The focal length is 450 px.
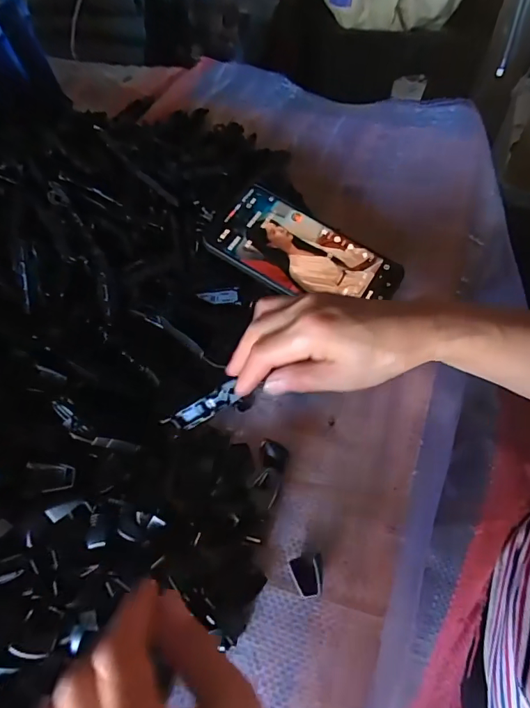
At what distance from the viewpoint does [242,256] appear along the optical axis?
0.380 m

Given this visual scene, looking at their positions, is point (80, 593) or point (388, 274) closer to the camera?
point (80, 593)

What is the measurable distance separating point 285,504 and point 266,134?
16.62 inches

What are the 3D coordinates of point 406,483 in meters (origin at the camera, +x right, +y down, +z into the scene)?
(0.101, 0.091, 0.307)

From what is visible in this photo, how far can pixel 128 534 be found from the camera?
30.3 cm

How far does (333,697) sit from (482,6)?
56.16 inches

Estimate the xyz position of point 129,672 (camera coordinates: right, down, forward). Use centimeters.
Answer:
(-5.3, 13.0, 19.3)

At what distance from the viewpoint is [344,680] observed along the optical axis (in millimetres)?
258

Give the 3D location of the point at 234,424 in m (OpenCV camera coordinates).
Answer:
(-0.021, 0.053, 0.346)

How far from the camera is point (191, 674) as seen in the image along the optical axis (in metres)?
0.202

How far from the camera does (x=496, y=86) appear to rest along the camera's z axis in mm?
957

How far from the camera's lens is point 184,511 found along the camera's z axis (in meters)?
0.307

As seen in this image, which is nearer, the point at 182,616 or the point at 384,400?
the point at 182,616

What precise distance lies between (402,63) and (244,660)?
128.5cm

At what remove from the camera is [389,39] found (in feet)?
3.341

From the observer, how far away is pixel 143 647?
0.204 meters

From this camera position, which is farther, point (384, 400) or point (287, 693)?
point (384, 400)

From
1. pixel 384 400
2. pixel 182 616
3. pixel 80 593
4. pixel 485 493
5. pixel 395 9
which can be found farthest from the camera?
pixel 395 9

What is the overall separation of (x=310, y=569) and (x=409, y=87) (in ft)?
3.912

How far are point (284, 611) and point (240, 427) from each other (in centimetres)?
12.5

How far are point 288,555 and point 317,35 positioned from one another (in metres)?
1.164

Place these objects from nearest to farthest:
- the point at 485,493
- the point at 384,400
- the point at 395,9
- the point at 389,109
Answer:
1. the point at 384,400
2. the point at 485,493
3. the point at 389,109
4. the point at 395,9

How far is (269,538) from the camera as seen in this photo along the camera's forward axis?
0.302 m
